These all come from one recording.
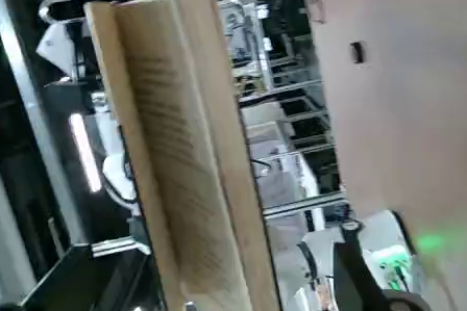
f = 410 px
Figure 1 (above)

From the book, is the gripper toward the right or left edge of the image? right
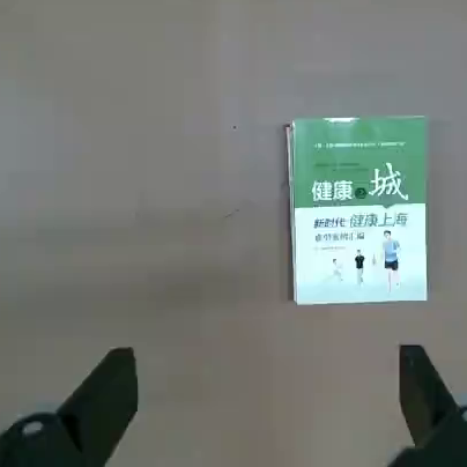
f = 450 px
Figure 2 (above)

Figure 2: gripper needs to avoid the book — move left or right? left
